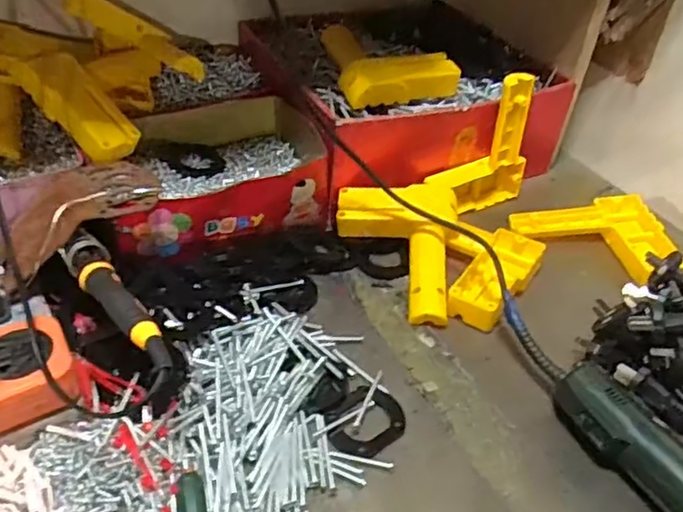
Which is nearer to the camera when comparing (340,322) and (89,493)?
(89,493)

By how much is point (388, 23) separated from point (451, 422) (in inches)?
19.90

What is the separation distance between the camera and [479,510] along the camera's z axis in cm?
40.6

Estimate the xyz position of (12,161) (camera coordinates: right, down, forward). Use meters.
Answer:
(-0.294, -0.085, 0.551)

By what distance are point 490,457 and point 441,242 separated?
8.09 inches

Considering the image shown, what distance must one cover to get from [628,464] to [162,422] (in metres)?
0.317

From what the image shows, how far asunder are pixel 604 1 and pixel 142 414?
0.575 meters

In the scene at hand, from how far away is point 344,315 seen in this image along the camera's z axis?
523 mm

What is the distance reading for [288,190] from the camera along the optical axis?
1.833 feet

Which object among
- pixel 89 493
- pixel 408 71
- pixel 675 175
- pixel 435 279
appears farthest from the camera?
pixel 675 175

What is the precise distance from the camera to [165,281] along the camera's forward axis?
0.525m

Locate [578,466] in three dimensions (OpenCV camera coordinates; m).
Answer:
(0.168, 0.149, 0.440)

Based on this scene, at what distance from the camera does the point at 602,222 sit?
637mm

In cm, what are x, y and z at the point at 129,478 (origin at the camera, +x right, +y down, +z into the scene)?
(-13.7, 14.3, 39.6)

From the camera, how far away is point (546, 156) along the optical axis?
2.385 feet

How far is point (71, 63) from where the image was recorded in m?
0.531

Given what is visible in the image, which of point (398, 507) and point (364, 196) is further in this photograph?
point (364, 196)

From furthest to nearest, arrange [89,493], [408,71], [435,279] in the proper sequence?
[408,71] > [435,279] > [89,493]

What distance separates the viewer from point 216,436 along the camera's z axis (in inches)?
16.20

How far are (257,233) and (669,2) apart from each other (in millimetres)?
464

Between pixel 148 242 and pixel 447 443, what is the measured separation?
0.290 metres

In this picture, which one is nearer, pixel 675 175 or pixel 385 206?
pixel 385 206

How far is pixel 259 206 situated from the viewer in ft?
1.817
